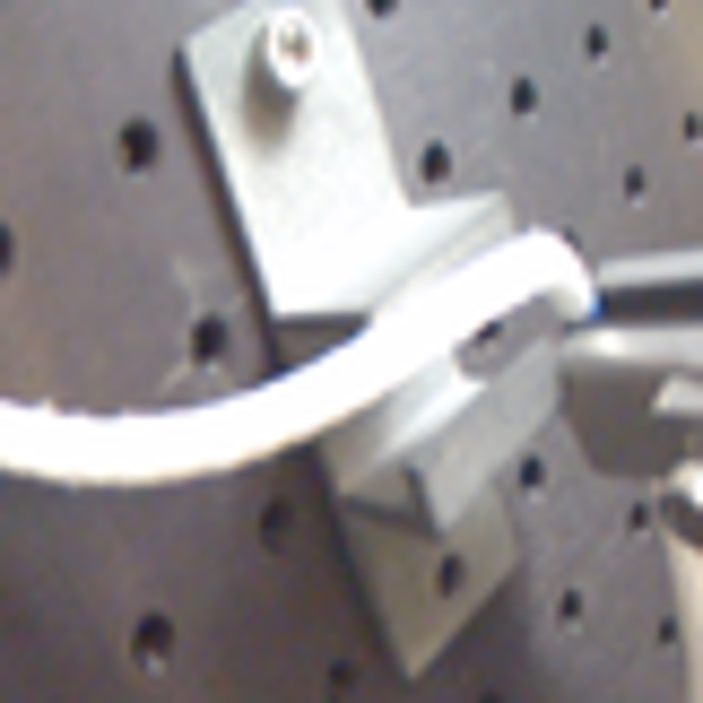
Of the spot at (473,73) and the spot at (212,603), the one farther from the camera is the spot at (473,73).
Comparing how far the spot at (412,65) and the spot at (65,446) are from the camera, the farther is the spot at (412,65).
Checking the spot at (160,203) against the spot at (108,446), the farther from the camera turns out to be the spot at (160,203).
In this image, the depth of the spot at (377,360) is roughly 115 mm.
